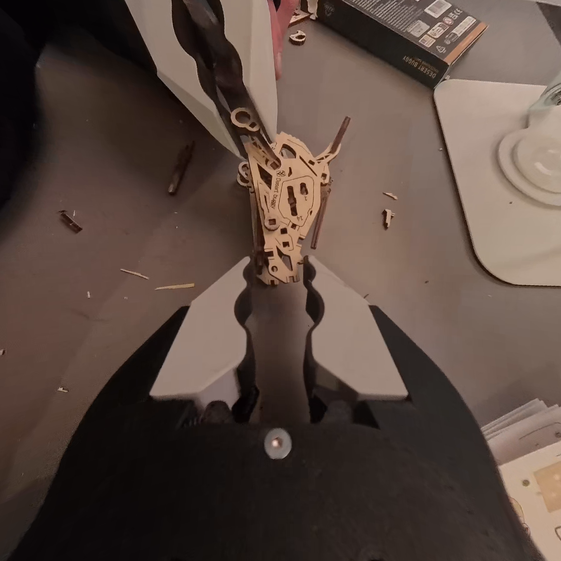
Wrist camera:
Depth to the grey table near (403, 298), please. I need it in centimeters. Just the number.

17.6

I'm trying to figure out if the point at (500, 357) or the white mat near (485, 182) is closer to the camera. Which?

point at (500, 357)

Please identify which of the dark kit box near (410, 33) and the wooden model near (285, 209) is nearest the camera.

wooden model

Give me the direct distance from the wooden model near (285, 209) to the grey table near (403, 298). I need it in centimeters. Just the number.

11.1

